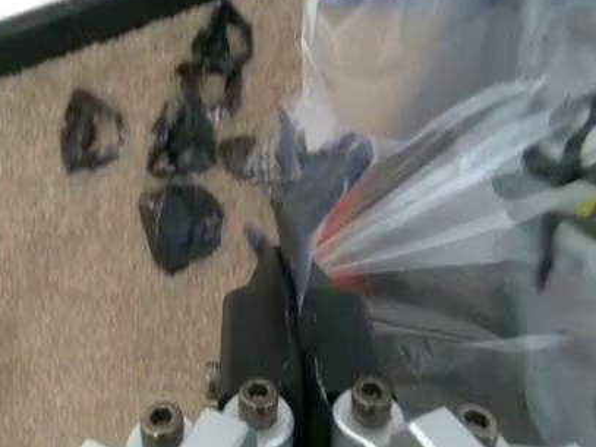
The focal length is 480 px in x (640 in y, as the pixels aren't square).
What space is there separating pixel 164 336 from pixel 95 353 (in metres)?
0.06

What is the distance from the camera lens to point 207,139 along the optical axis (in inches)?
18.33

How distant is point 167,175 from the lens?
446mm

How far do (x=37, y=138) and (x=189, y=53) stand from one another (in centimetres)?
16.0

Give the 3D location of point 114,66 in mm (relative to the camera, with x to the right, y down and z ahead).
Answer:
(-180, -115, 459)

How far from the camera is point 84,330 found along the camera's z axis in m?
0.39

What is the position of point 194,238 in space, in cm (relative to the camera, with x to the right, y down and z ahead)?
(-9.8, 1.1, 43.9)

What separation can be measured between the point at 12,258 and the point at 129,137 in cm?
13.5

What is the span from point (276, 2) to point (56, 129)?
24.8 centimetres

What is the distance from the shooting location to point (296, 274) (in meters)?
0.13

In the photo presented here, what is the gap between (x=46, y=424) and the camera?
36.5 centimetres

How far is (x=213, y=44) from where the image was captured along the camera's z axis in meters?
0.49

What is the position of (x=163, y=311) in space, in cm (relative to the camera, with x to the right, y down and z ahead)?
(-12.2, 6.0, 41.7)

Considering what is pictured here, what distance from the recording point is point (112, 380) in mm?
389

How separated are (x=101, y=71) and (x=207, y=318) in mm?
210

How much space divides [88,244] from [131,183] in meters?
0.06

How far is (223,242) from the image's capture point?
44.6cm

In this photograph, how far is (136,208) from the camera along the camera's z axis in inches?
17.07
